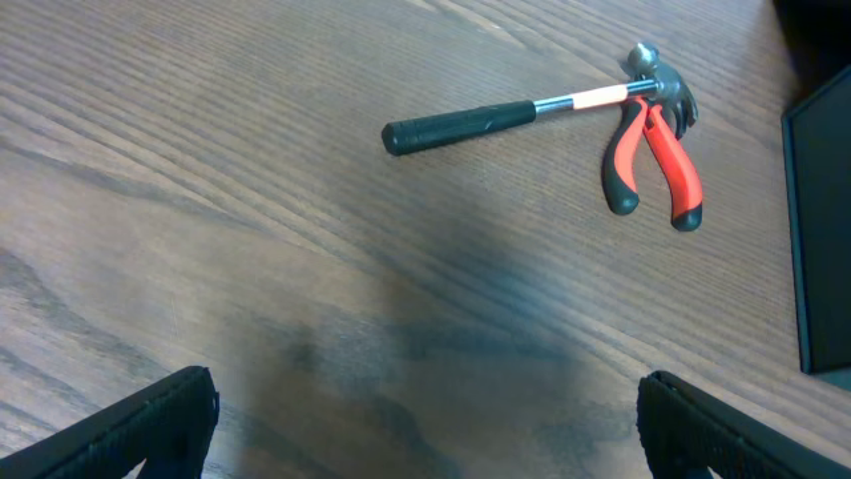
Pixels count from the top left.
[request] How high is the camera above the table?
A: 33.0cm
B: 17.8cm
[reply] B
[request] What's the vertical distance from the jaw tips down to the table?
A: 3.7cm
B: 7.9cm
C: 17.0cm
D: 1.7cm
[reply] B
